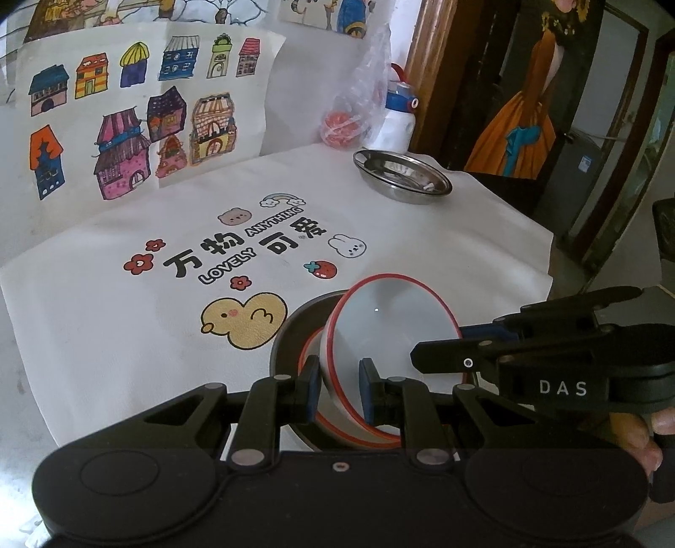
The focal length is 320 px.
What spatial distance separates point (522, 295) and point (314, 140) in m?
0.49

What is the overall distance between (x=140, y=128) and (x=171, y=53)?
0.339 ft

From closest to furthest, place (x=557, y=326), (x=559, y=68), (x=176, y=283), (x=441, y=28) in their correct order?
(x=557, y=326)
(x=176, y=283)
(x=441, y=28)
(x=559, y=68)

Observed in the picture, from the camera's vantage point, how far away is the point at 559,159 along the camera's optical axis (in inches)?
48.14

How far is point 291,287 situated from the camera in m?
0.29

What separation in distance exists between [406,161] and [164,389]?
20.63 inches

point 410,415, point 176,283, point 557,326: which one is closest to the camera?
point 410,415

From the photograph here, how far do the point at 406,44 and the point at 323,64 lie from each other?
23.4 centimetres

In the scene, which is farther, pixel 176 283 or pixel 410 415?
pixel 176 283

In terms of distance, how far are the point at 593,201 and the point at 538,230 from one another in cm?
207.1

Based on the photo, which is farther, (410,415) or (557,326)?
(557,326)

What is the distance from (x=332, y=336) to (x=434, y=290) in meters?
0.21

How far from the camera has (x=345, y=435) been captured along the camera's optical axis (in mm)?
137

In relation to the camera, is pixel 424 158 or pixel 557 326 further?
pixel 424 158

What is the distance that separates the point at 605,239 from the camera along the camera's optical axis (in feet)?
5.66

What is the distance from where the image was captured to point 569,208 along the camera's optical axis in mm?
1682

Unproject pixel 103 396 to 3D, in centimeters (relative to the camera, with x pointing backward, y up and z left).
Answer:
(-16.7, -7.5, 16.6)

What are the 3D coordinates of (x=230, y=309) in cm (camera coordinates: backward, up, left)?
(-25.2, -1.6, 9.1)

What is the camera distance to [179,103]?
322 mm

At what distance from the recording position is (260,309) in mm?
260

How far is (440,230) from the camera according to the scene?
422mm

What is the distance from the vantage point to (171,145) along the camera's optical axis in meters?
0.35

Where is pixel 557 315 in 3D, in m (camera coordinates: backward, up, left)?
(-0.157, -0.015, -0.130)
